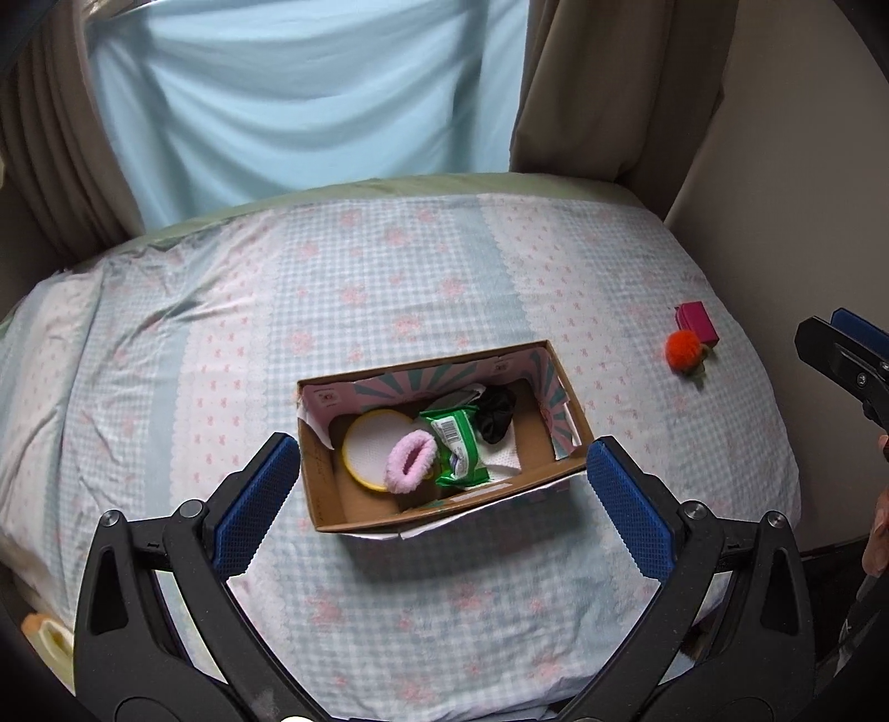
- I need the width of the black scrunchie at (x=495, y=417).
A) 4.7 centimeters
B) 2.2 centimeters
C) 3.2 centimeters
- A) 4.7 centimeters
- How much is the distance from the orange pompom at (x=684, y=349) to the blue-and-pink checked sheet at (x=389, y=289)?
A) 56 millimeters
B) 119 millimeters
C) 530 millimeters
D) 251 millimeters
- C) 530 millimeters
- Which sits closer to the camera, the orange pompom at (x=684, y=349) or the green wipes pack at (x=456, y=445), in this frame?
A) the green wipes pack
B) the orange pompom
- A) the green wipes pack
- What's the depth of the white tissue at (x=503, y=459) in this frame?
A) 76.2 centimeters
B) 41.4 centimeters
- B) 41.4 centimeters
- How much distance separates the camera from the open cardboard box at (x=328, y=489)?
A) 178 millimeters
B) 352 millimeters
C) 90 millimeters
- B) 352 millimeters
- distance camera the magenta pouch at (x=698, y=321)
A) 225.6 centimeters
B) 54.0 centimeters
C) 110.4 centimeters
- B) 54.0 centimeters
